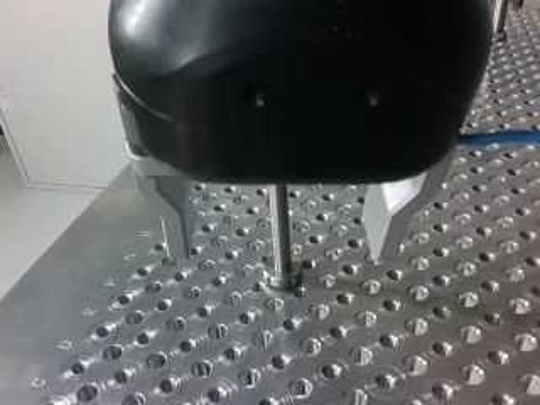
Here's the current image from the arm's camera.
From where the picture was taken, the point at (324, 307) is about 22.8 centimetres away.
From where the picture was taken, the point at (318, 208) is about 29.0 centimetres away.
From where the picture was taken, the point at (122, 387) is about 19.8 centimetres away.
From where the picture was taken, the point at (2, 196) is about 166.5 centimetres away.
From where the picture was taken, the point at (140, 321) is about 22.7 centimetres away.
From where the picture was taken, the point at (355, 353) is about 20.6 centimetres away.
